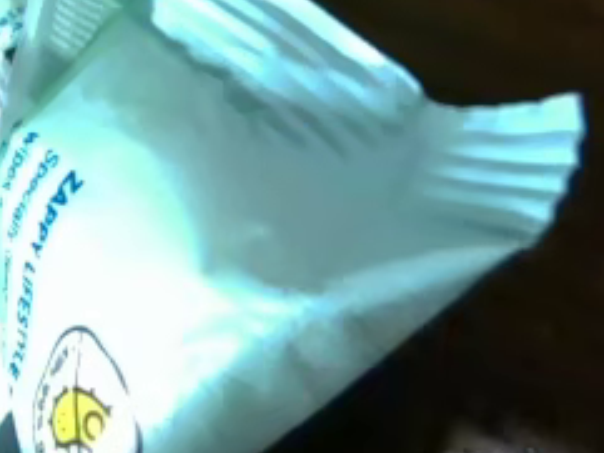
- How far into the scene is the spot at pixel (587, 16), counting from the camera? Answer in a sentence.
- The spot at pixel (587, 16) appears at a camera distance of 72 millimeters.
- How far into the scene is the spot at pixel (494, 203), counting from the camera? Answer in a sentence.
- The spot at pixel (494, 203) appears at a camera distance of 67 millimeters.
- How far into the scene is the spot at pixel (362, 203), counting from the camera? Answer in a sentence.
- The spot at pixel (362, 203) appears at a camera distance of 68 millimeters.
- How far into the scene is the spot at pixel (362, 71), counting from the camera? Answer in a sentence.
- The spot at pixel (362, 71) appears at a camera distance of 70 millimeters.
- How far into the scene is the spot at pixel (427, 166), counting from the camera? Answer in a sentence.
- The spot at pixel (427, 166) appears at a camera distance of 68 millimeters.
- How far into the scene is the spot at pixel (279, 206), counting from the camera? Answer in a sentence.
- The spot at pixel (279, 206) appears at a camera distance of 66 millimeters.
